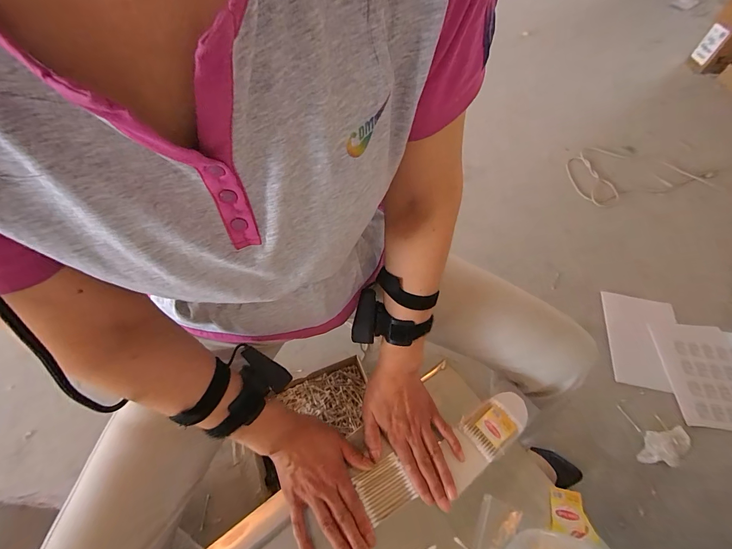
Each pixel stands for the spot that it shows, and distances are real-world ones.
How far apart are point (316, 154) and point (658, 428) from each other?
116.0 centimetres

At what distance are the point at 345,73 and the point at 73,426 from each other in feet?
3.779

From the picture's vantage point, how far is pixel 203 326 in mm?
410

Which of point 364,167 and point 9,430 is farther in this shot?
point 9,430

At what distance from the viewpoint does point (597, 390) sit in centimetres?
96.2

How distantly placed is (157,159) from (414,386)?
1.320 ft

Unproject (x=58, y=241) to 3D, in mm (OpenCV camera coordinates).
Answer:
(-171, -18, 186)

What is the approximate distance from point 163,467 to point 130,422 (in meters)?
0.072

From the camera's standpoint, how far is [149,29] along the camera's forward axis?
136 millimetres

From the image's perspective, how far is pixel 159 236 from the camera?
0.195 meters

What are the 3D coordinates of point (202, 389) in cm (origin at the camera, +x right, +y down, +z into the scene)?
(-16.8, 11.8, 34.1)

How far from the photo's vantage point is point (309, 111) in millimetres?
183

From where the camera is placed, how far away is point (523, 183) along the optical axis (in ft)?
4.744

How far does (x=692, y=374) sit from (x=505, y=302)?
0.870 meters

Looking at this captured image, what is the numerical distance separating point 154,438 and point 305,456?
19.6cm

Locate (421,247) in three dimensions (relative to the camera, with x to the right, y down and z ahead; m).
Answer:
(0.061, -0.030, 0.367)

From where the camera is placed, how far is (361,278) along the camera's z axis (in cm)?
42.3

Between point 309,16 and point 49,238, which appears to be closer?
point 309,16

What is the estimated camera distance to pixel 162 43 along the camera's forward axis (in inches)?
5.55

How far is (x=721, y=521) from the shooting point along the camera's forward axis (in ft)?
2.619

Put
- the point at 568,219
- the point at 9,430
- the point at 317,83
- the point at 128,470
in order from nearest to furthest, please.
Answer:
the point at 317,83 → the point at 128,470 → the point at 9,430 → the point at 568,219

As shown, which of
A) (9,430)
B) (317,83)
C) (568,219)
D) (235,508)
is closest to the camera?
(317,83)

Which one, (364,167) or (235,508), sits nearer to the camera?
(364,167)
